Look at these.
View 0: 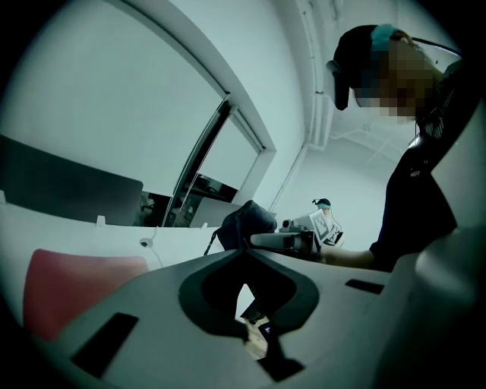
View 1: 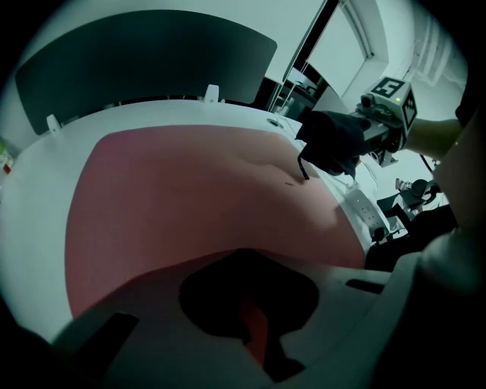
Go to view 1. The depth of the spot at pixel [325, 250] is 0.4 ft.
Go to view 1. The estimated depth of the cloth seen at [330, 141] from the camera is 0.5 ft.
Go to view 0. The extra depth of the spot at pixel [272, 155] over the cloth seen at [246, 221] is 4.4 ft.
